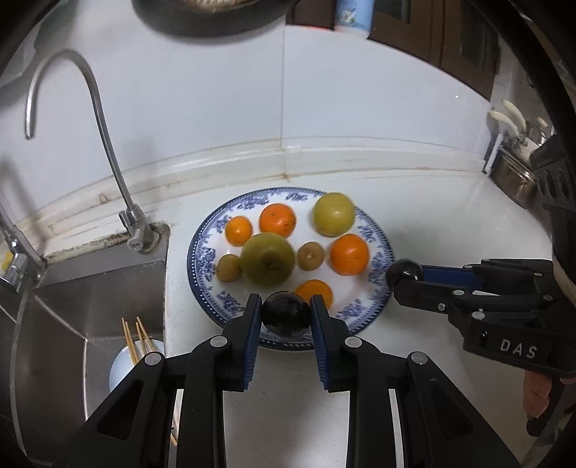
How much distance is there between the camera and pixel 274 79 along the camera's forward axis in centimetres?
24.0

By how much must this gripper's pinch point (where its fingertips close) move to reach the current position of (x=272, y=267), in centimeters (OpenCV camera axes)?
(-1.0, -1.6, 5.0)

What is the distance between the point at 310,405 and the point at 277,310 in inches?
3.60

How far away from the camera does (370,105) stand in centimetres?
30.0

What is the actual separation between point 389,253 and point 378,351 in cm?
17.4

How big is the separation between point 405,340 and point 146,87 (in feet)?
1.342

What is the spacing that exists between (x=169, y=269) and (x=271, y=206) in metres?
0.130

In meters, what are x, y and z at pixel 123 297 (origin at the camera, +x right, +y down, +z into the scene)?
(-0.242, 0.079, 0.259)

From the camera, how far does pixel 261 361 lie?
0.156 m

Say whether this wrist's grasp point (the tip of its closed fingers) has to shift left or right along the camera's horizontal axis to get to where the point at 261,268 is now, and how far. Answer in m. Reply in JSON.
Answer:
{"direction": "left", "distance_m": 0.019}

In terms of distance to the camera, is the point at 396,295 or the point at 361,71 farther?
the point at 361,71

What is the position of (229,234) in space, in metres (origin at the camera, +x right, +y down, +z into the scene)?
(-0.057, -0.010, 0.222)

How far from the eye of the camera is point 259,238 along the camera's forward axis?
0.601 feet

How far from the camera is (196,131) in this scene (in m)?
0.264

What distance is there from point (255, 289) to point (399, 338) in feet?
0.456

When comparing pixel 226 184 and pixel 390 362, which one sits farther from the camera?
pixel 226 184

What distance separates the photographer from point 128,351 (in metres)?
0.260

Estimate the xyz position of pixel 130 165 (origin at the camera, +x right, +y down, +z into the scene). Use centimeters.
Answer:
(-23.2, -11.8, 25.7)

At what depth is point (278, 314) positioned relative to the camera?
0.108 meters

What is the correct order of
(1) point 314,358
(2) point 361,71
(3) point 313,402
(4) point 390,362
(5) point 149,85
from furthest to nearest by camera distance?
(2) point 361,71 → (5) point 149,85 → (1) point 314,358 → (3) point 313,402 → (4) point 390,362

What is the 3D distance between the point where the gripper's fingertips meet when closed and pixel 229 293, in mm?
78

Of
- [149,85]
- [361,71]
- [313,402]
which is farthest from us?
[361,71]

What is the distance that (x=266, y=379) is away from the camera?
0.478ft

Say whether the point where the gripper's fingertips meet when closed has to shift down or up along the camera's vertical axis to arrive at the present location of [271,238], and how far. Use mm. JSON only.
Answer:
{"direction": "up", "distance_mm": 40}

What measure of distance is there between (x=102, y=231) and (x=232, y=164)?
9.19 inches

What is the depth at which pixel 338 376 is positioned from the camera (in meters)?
0.063

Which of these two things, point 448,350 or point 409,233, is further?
point 409,233
